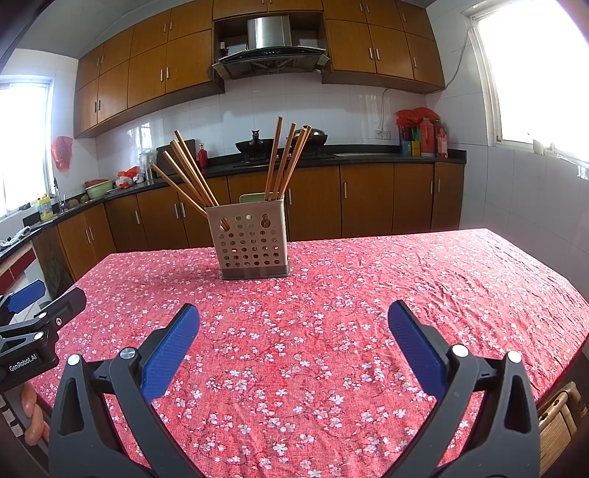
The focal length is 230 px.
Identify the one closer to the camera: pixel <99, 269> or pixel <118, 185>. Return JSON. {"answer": "pixel <99, 269>"}
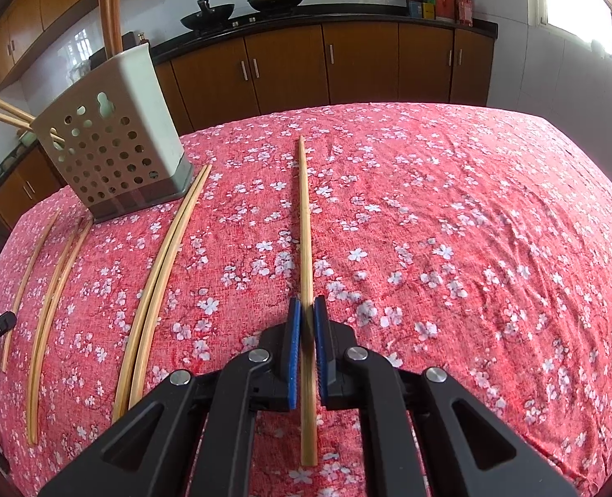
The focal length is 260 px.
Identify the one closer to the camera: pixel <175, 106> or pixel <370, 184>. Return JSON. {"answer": "pixel <370, 184>"}
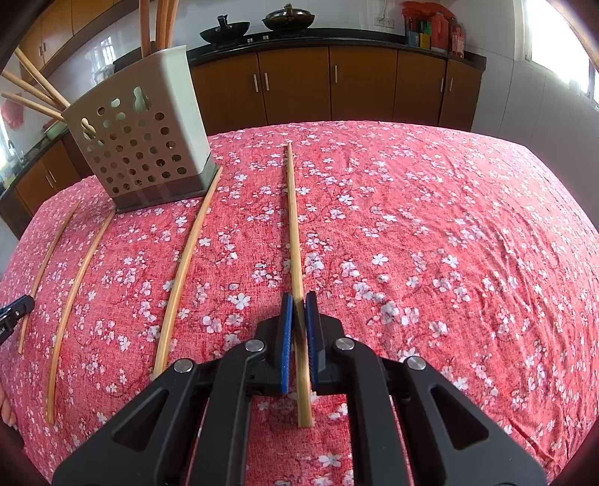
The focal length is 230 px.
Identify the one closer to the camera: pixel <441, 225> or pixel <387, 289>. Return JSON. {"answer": "pixel <387, 289>"}
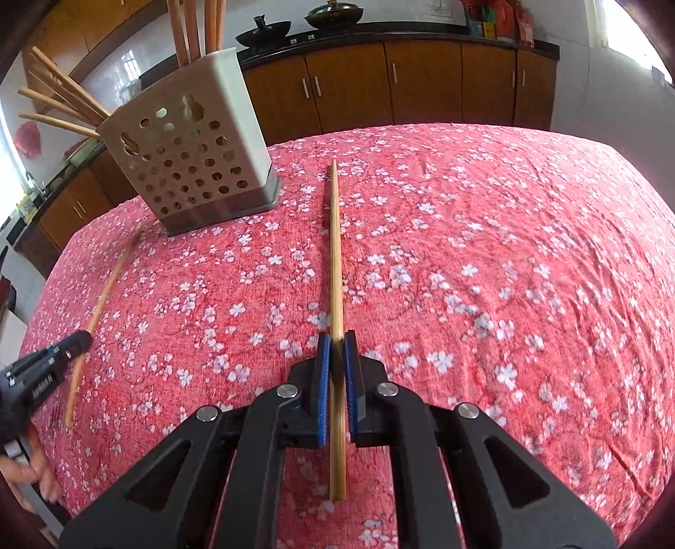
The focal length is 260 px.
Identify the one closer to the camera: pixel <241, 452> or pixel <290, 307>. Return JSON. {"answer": "pixel <241, 452>"}
